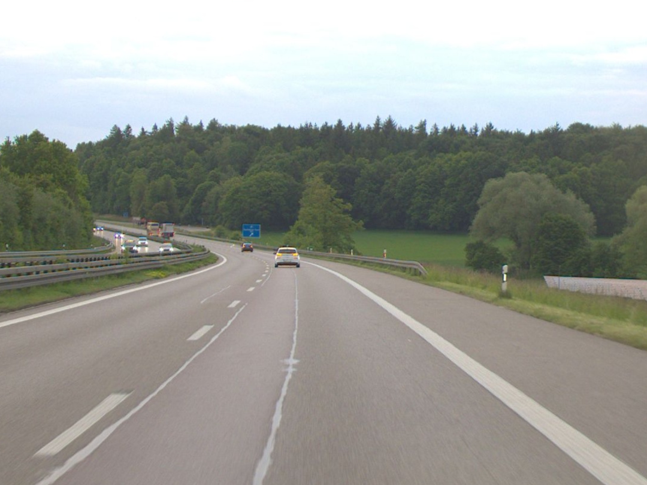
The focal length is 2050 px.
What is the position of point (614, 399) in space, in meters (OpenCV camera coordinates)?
(2.85, 1.52, 20.01)

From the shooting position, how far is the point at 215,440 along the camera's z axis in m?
15.8

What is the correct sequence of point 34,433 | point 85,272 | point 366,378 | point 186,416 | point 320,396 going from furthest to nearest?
1. point 85,272
2. point 366,378
3. point 320,396
4. point 186,416
5. point 34,433

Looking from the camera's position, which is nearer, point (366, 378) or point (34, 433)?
point (34, 433)

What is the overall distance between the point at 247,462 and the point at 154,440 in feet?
5.69

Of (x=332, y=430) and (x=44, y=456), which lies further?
(x=332, y=430)

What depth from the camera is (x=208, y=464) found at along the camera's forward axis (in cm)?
1402

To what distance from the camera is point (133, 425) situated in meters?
17.2

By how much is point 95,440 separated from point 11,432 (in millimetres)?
975

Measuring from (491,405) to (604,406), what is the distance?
106 cm

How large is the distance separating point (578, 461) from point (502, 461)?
0.53 m

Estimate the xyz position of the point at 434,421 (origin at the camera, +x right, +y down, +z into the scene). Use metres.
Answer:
(0.94, 1.51, 17.42)

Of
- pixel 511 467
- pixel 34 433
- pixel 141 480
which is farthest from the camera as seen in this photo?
pixel 34 433

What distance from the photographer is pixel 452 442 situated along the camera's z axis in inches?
620

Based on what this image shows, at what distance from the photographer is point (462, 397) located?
66.8ft

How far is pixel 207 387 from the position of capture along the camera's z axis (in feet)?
71.0

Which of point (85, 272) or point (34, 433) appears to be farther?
point (85, 272)

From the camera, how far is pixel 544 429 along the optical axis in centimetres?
1691

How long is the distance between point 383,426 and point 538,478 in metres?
3.75

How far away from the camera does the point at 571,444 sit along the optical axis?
1564 centimetres

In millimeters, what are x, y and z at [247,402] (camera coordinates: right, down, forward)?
(-733, 1523, 19602)

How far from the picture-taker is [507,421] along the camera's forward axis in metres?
17.5

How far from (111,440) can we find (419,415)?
11.0 feet
